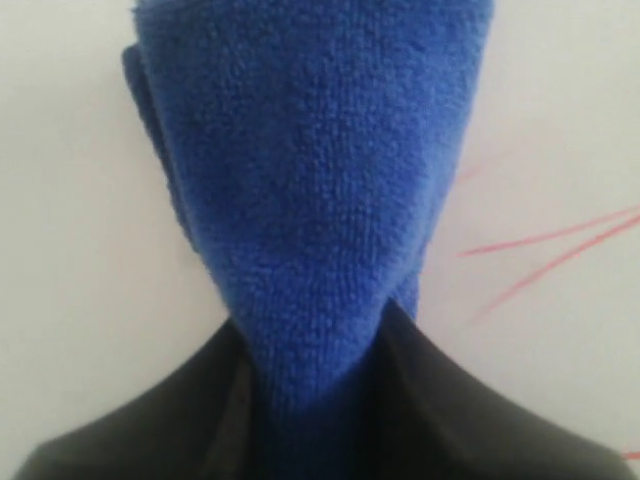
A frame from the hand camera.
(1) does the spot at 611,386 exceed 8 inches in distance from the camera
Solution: No
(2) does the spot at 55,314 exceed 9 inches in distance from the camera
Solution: No
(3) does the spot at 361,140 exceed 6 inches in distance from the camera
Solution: No
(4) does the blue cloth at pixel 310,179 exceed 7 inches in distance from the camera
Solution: No
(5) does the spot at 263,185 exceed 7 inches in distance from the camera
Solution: No
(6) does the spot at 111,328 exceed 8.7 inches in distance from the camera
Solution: No
